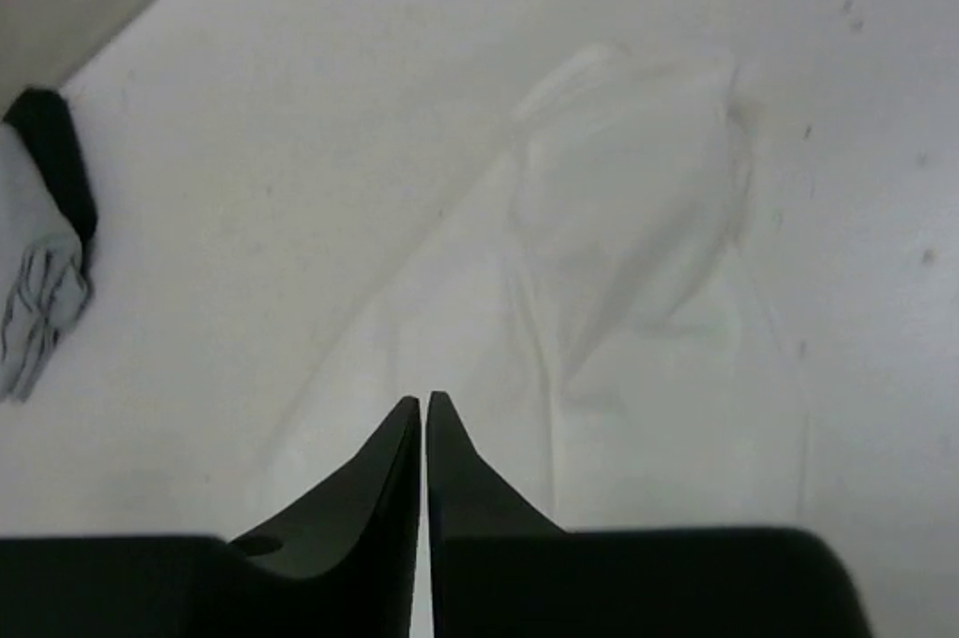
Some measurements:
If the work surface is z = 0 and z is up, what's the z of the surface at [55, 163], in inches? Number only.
0.9
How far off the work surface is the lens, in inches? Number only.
9.6
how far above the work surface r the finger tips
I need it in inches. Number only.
5.1
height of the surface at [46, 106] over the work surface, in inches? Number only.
0.8
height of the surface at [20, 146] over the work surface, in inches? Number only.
1.5
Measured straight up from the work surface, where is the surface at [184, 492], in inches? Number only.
0.0
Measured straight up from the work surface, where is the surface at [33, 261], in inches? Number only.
1.6
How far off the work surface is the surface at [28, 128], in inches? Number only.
1.2
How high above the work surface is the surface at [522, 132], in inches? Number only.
0.0
